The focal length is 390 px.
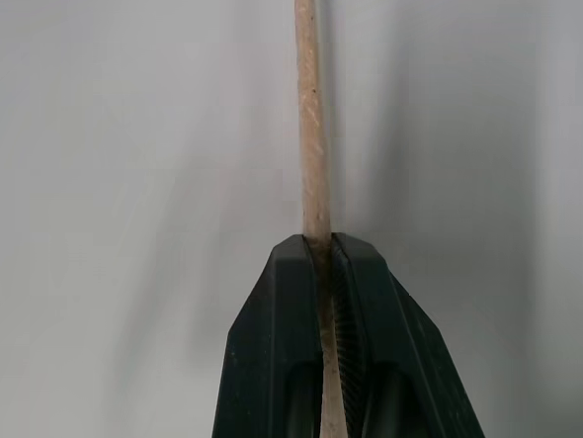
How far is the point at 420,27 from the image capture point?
0.446ft

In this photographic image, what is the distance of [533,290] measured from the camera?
11.6 centimetres

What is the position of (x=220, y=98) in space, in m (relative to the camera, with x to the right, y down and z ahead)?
(-0.023, -0.039, 0.126)

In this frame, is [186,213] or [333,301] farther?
[186,213]

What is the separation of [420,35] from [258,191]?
8.0 centimetres

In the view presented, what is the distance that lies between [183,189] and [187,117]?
0.024m

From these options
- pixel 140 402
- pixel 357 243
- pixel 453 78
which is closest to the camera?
pixel 357 243

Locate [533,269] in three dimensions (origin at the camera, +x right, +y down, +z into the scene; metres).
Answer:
(0.072, 0.015, 0.117)

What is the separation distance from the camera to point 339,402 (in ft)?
0.278

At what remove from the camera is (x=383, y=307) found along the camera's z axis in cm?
6.6

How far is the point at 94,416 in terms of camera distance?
104mm

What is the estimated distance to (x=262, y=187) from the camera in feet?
0.389

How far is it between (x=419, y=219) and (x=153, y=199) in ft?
0.266

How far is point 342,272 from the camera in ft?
0.251

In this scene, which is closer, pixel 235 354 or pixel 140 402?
pixel 235 354

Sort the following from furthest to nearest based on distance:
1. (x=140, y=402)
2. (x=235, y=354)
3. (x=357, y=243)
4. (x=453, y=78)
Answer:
(x=453, y=78), (x=140, y=402), (x=357, y=243), (x=235, y=354)

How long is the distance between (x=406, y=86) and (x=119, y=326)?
0.117 metres

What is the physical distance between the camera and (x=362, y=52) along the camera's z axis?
5.18 inches

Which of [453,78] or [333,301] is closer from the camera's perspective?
[333,301]

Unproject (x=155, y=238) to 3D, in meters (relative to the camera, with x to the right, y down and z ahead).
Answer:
(-0.041, 0.006, 0.116)

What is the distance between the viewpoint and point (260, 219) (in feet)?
0.381

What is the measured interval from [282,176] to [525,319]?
8.2 cm
